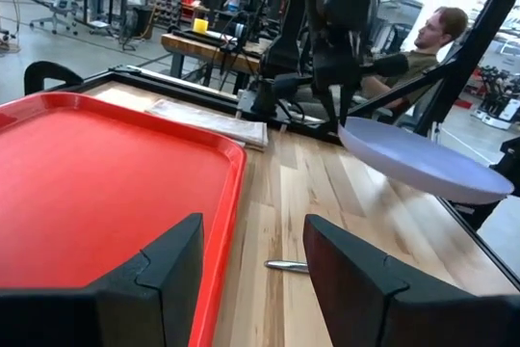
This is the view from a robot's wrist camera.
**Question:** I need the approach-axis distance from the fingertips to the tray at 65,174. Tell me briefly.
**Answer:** Something like 10.0 inches.

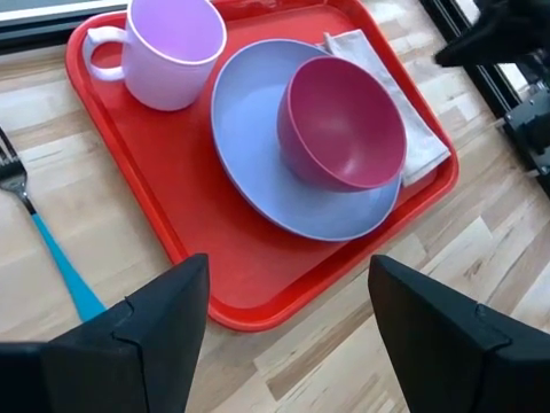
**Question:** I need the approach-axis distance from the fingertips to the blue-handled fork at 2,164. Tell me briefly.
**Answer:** Something like 8.2 inches.

